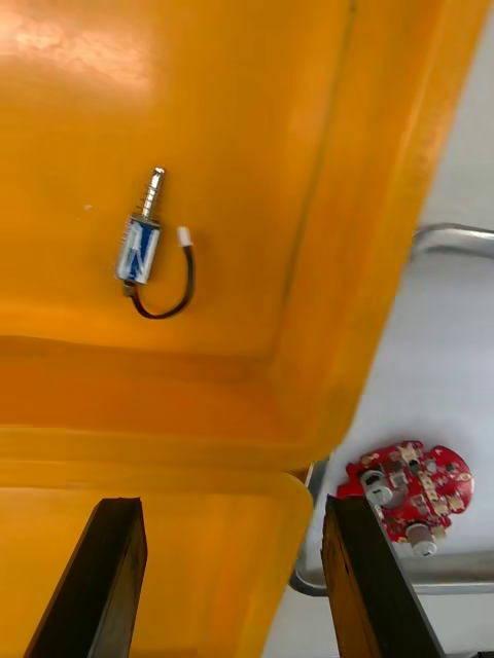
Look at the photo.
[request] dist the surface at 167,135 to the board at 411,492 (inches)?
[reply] 10.5 in
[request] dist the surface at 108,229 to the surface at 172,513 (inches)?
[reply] 7.4 in
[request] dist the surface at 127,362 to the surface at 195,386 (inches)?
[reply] 1.5 in
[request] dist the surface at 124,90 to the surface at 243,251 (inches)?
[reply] 3.5 in
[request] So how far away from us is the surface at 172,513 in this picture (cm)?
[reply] 26.5 cm
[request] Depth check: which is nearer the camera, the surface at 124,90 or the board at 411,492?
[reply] the surface at 124,90
